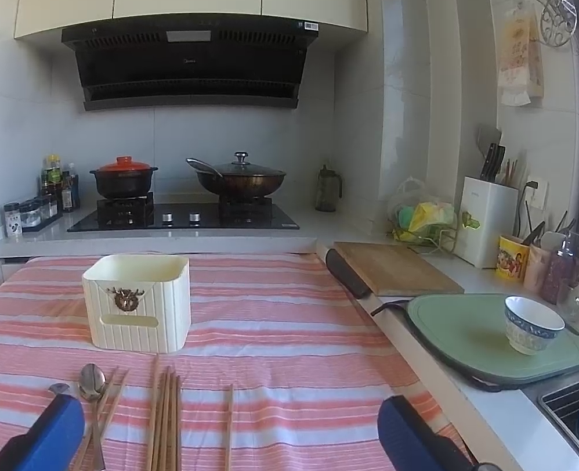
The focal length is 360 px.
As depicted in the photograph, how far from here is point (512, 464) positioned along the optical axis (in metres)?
0.271

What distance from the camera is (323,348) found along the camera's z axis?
1.910 ft

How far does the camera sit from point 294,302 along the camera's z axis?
74.1 cm

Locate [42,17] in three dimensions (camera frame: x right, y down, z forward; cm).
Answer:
(-79.9, -82.5, 86.1)

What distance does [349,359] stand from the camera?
1.815 feet

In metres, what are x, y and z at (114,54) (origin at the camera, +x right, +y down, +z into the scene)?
(-0.618, -0.718, 1.117)

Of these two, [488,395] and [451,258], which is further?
[451,258]

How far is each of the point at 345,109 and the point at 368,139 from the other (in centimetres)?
27.0

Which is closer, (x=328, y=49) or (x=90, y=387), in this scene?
(x=90, y=387)

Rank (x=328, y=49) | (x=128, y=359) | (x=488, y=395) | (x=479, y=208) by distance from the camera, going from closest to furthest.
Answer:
(x=488, y=395) < (x=128, y=359) < (x=479, y=208) < (x=328, y=49)

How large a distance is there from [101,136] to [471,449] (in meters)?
1.618

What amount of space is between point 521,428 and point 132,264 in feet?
2.158

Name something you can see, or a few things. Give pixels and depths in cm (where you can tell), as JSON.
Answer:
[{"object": "bowl", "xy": [531, 323]}, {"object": "pink striped tablecloth", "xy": [293, 353], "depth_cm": 55.5}, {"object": "green tray", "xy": [456, 325], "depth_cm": 54.6}, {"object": "cream utensil holder", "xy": [137, 308], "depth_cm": 49.2}, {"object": "wooden cutting board", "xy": [394, 267], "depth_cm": 79.4}]

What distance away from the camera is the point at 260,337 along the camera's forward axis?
23.49 inches

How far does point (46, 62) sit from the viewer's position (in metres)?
1.145

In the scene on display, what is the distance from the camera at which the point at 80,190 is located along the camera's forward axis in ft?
4.546

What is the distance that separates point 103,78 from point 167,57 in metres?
0.264

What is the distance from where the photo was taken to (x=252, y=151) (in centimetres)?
153.5
